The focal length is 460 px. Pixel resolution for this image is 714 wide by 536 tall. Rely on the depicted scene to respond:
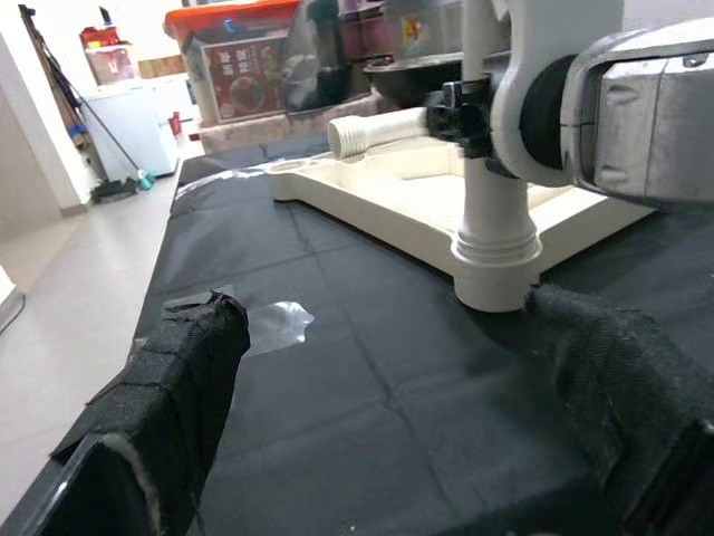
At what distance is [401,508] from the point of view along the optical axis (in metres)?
0.179

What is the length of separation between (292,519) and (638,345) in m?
0.158

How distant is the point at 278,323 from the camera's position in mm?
306

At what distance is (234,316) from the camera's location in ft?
0.312

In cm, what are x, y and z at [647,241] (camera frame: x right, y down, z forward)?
(20.9, -2.1, 32.1)

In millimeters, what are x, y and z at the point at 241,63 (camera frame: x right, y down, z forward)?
(-275, -505, 1095)

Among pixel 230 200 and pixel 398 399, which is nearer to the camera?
pixel 398 399

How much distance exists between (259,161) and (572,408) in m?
0.688

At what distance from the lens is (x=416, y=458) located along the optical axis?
0.197 metres

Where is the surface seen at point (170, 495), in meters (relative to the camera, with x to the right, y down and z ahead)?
(-0.027, 0.033, 0.067)

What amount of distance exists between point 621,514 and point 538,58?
0.165 m

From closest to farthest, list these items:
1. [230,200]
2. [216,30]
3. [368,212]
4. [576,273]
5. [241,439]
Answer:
[241,439] → [576,273] → [368,212] → [230,200] → [216,30]

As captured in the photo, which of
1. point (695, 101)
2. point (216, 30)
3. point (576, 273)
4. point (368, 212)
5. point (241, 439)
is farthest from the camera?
point (216, 30)

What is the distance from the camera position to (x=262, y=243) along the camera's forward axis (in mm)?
428

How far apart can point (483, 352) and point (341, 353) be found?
0.265 ft

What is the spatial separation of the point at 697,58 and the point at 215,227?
0.439 m

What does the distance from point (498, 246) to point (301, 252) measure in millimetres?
190

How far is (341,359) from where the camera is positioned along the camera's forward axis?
0.263m

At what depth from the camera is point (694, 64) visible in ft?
0.383

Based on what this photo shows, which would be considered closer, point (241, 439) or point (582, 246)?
point (241, 439)

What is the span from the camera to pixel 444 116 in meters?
0.221

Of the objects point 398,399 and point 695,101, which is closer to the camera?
point 695,101

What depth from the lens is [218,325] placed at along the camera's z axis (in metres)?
0.086
